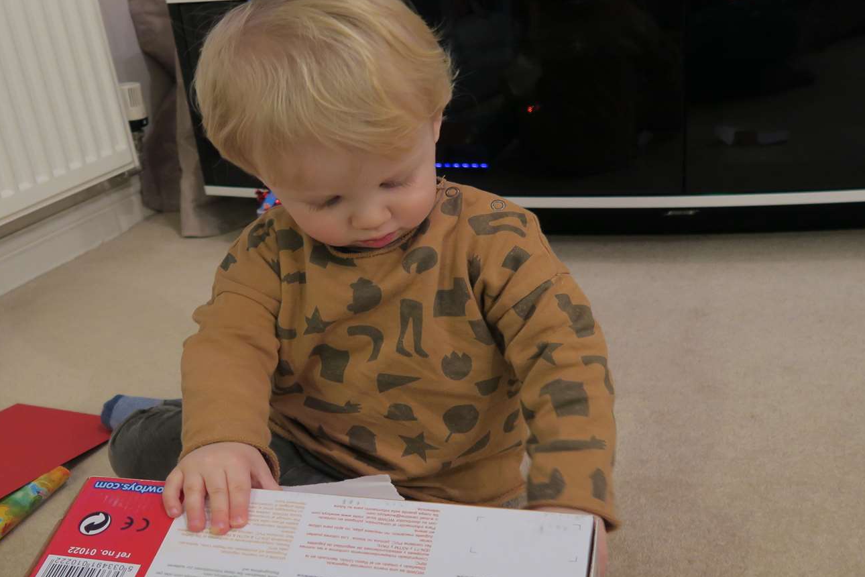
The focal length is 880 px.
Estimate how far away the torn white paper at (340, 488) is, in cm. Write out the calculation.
Edge pixels: (283, 488), (402, 496)
True size ≈ 8.3 cm
Apparent size = √((402 − 283)² + (496 − 488)²) = 119 px
Depth = focal length × true size ÷ apparent size = 880 × 8.3 ÷ 119 = 61.4 cm
